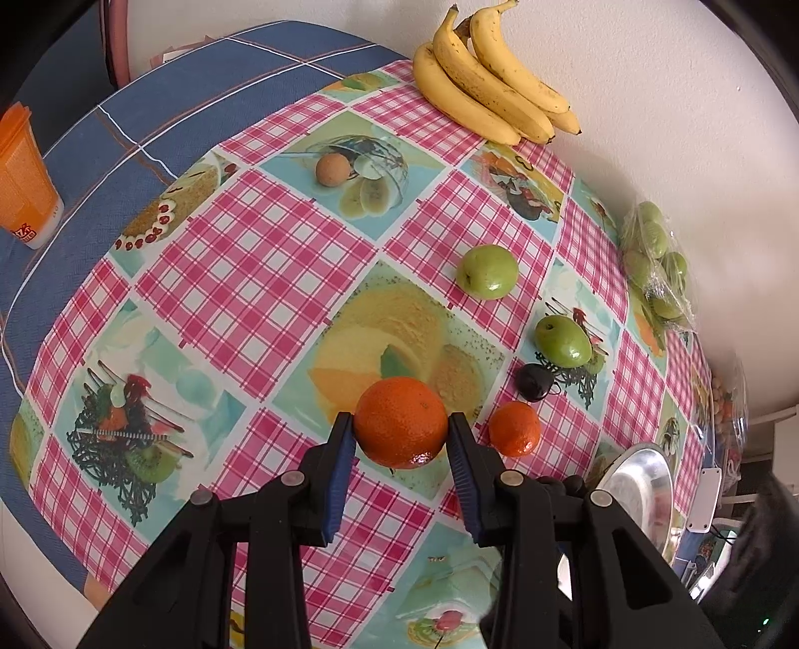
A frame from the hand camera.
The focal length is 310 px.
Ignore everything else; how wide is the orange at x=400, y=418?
Approximately 3.5 centimeters.
